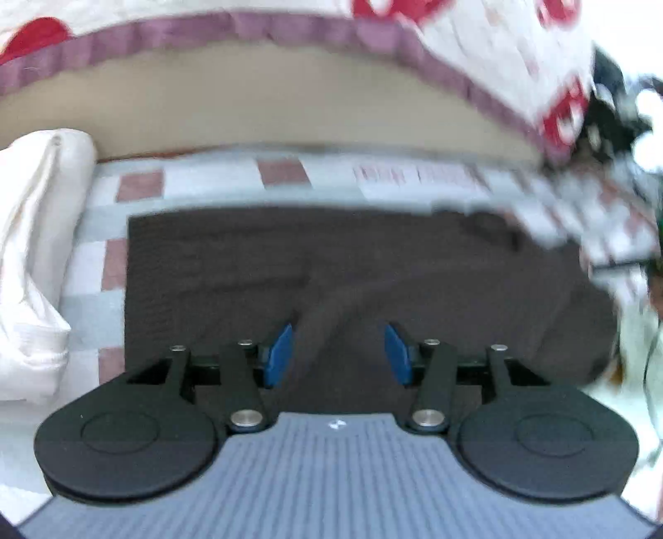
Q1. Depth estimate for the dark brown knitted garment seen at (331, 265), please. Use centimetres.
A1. I'd say 33.9 centimetres.

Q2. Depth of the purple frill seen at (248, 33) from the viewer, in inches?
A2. Depth: 12.6 inches.

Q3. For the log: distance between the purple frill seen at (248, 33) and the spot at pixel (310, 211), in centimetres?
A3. About 25.8 centimetres apart.

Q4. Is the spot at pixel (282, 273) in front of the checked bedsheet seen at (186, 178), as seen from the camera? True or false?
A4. true

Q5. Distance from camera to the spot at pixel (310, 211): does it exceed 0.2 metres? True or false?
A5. true

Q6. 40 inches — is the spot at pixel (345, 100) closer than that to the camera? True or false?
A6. true

